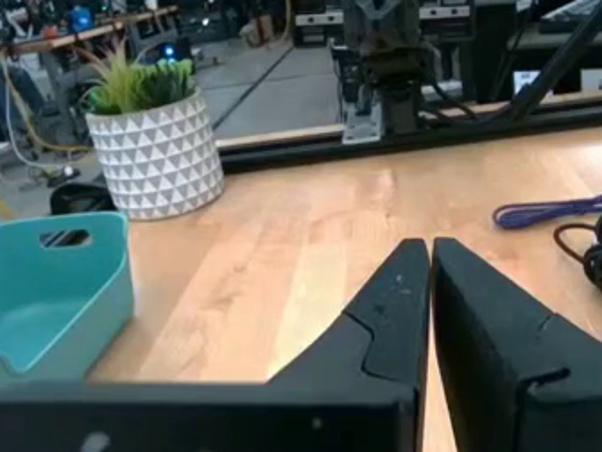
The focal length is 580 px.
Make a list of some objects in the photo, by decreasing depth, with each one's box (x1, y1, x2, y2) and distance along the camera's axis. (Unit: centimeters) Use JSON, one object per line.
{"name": "white patterned plant pot", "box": [86, 91, 224, 219], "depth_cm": 63.4}
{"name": "green succulent plant", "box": [79, 43, 195, 115], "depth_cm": 63.1}

